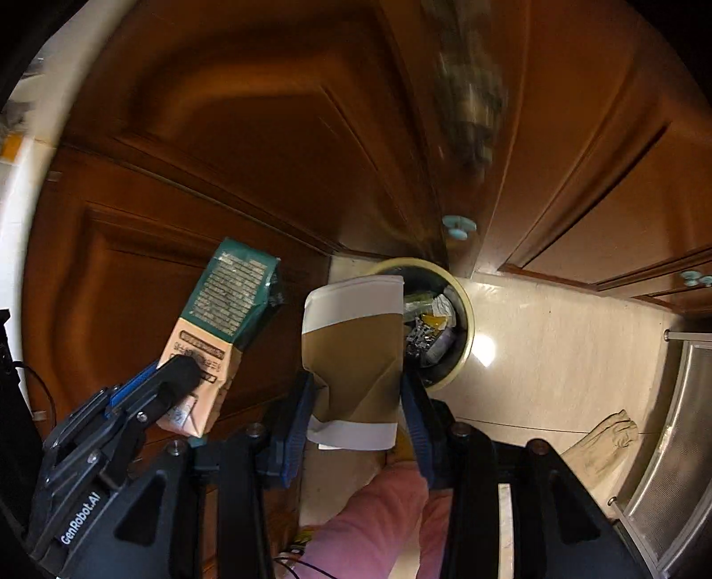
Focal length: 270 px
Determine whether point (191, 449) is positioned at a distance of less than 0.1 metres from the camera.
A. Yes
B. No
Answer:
A.
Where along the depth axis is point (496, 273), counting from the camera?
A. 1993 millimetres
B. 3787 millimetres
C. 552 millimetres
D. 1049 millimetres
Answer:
C.
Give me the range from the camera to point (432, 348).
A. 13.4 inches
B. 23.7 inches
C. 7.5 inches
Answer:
B.
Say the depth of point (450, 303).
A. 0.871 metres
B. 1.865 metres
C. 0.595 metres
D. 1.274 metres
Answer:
C.
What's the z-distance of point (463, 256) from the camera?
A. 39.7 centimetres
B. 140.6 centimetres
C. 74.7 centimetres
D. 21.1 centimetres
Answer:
A.
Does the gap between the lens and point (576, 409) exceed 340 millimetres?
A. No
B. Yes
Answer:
B.
